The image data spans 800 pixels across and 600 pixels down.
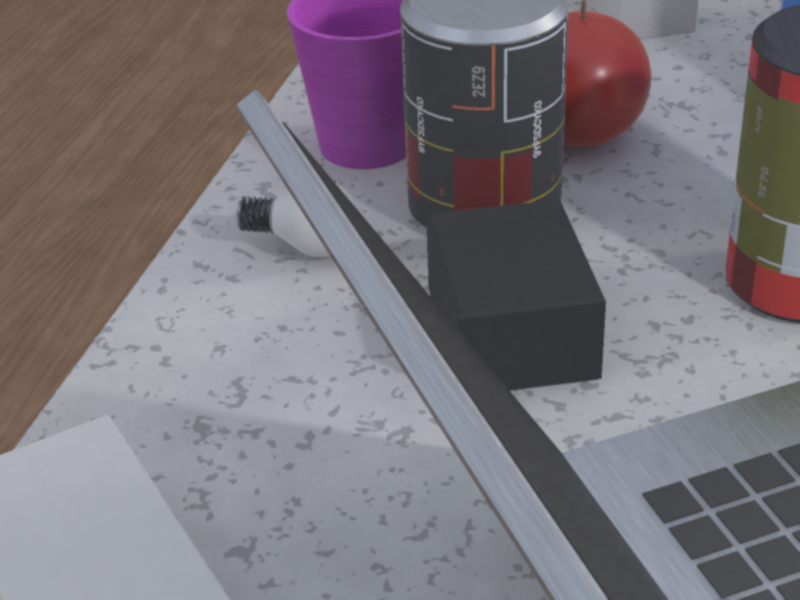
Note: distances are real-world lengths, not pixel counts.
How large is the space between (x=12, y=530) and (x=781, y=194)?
32.4 cm

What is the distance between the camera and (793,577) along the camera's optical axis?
1.610 ft

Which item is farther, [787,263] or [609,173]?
[609,173]

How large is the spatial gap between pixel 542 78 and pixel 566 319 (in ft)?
0.392

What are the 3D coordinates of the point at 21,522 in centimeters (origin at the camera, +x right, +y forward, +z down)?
(-12.7, 48.8, 7.5)

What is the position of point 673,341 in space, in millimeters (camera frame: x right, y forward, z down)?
(116, 616, 18)

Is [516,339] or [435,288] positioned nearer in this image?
[516,339]

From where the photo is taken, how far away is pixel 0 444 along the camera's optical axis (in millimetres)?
1602

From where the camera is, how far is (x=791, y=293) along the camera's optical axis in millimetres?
611

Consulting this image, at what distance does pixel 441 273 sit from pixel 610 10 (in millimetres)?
314

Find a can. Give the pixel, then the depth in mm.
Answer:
(483, 102), 630 mm

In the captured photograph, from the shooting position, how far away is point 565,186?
0.719 meters

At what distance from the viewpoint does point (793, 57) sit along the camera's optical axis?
1.834 feet

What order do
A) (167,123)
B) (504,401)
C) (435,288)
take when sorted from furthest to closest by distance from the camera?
(167,123)
(435,288)
(504,401)

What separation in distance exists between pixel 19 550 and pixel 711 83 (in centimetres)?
48.2

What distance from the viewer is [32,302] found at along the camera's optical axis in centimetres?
181.6

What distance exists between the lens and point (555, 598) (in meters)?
0.261

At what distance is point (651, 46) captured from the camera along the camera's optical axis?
83.9cm
